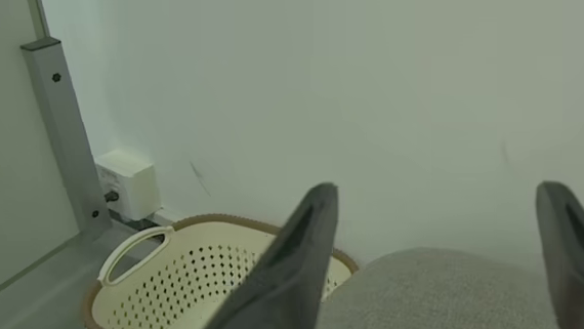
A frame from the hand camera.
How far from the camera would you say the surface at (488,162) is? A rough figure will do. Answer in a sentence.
It's roughly 46 cm from the lens.
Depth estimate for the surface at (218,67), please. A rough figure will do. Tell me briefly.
Estimated at 64 cm.
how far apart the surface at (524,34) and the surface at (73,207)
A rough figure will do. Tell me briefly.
66 cm or so.
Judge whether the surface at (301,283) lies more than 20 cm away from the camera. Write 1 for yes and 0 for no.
0
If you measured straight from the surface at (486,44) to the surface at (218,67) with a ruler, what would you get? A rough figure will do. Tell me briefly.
Looks like 34 cm.
